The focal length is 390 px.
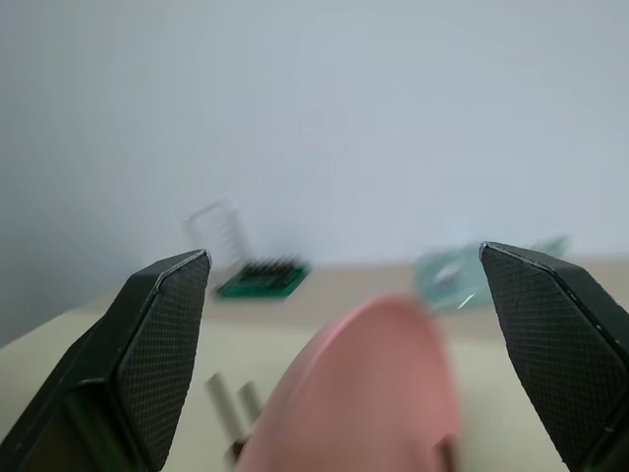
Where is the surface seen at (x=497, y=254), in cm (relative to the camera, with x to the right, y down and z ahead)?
(4.6, 0.5, 9.4)

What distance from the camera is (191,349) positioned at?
0.086 meters

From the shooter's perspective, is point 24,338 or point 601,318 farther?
point 24,338

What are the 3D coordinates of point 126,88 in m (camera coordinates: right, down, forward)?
(-0.375, -0.299, 0.795)

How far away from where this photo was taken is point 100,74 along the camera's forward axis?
80.7 centimetres

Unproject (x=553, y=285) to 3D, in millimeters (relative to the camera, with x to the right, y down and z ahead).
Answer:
(45, 10, 71)

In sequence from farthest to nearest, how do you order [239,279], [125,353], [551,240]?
[239,279], [551,240], [125,353]

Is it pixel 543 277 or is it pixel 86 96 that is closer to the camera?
pixel 543 277

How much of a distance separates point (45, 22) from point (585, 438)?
3.519ft

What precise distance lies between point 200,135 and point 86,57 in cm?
30.7

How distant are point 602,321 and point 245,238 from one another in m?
0.751

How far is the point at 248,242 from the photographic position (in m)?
0.796

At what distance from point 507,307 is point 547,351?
0.016 metres

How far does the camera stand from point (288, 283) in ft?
2.179

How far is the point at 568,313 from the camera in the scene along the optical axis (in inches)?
2.66

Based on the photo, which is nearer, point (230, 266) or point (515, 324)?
point (515, 324)

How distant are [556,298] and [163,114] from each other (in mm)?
827

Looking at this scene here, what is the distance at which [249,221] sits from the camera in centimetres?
78.3

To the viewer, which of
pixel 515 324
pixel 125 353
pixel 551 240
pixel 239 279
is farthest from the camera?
pixel 239 279

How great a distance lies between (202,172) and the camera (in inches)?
31.07

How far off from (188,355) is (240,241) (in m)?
0.708

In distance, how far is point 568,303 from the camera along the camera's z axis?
67mm

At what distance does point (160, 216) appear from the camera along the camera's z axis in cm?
87.9
